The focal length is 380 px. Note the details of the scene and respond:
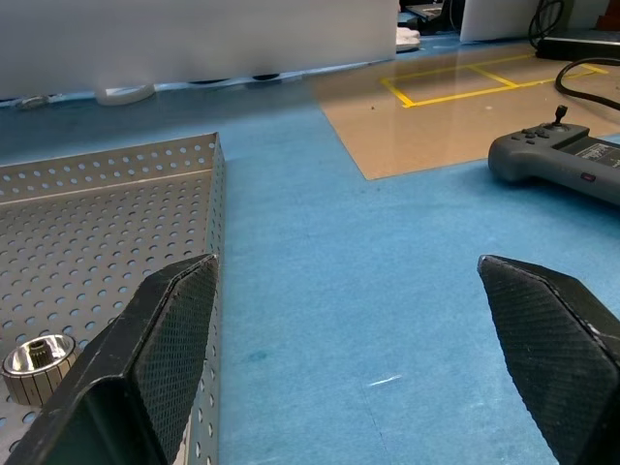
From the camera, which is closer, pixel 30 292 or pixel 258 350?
pixel 258 350

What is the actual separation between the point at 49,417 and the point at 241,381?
16.2 cm

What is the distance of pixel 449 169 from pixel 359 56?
0.374m

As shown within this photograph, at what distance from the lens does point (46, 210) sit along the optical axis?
1.241 feet

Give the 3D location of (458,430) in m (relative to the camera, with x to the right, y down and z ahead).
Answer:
(0.072, 0.090, 0.175)

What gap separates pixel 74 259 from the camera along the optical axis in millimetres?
316

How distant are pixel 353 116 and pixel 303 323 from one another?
0.330 metres

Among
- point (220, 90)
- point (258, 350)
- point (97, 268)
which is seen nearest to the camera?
point (258, 350)

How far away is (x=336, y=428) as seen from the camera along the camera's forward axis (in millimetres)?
181

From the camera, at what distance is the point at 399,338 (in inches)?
8.59

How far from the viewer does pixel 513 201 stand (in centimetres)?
31.5

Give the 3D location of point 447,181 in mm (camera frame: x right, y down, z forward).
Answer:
(131, -49, 348)

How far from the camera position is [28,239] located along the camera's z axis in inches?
13.58

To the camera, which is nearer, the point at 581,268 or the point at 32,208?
the point at 581,268

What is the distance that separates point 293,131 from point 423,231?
235 millimetres

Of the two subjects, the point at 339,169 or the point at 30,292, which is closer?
the point at 30,292

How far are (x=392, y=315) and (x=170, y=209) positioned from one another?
0.759 feet

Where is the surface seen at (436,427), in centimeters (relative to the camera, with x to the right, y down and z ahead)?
(6.2, 9.0, 17.7)

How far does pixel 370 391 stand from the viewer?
7.64 inches

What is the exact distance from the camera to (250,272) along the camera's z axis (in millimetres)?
273

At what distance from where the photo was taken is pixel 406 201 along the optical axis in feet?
1.078

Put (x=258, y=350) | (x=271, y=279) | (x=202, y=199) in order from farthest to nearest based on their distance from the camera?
(x=202, y=199) > (x=271, y=279) > (x=258, y=350)

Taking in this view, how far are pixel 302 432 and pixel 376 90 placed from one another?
1.620ft
